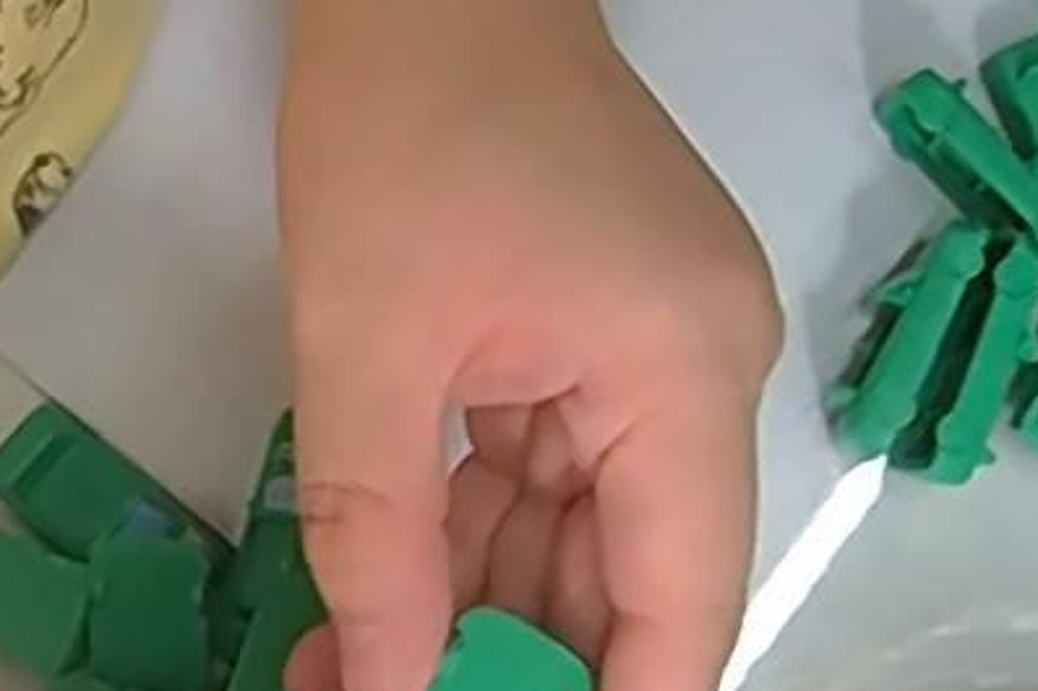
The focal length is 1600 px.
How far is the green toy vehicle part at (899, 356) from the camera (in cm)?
29.0
